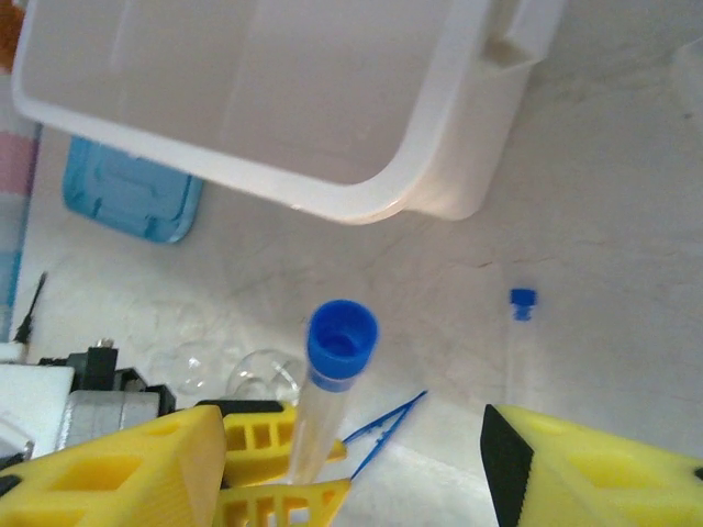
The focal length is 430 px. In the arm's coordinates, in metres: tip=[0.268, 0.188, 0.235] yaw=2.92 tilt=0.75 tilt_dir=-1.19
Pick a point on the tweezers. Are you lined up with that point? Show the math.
Tweezers: pixel (383, 421)
Going straight down, the gripper lands at: (509, 356)
Offset right in the picture ≈ -0.093 m
Offset up in the picture ≈ -0.051 m
Picture right, in the arm's axes = (cos(yaw), sin(yaw)) = (cos(2.92), sin(2.92)) = (-0.976, 0.220)
Picture up, in the arm's axes = (-sin(yaw), cos(yaw)) = (-0.220, -0.976)
Move = offset right × picture right + offset up × picture up = -0.093 × (-0.976, 0.220) + (-0.051) × (-0.220, -0.976) = (0.102, 0.029) m
Goal = tip + move = (0.268, 0.188) + (0.102, 0.029) = (0.370, 0.217) m
Distance to move = √(0.102² + 0.029²) = 0.106 m
Lined up (within 0.02 m)? 0.106 ≥ 0.02, so no
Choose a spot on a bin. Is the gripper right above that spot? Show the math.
Bin: pixel (275, 99)
Going straight down, the gripper lands at: (509, 356)
Offset right in the picture ≈ -0.192 m
Offset up in the picture ≈ 0.232 m
Picture right, in the arm's axes = (cos(yaw), sin(yaw)) = (cos(2.92), sin(2.92)) = (-0.976, 0.220)
Picture up, in the arm's axes = (-sin(yaw), cos(yaw)) = (-0.220, -0.976)
Move = offset right × picture right + offset up × picture up = -0.192 × (-0.976, 0.220) + 0.232 × (-0.220, -0.976) = (0.136, -0.269) m
Goal = tip + move = (0.268, 0.188) + (0.136, -0.269) = (0.404, -0.081) m
Distance to move = √(0.136² + (-0.269)²) = 0.301 m
Lined up (within 0.02 m)? 0.301 ≥ 0.02, so no
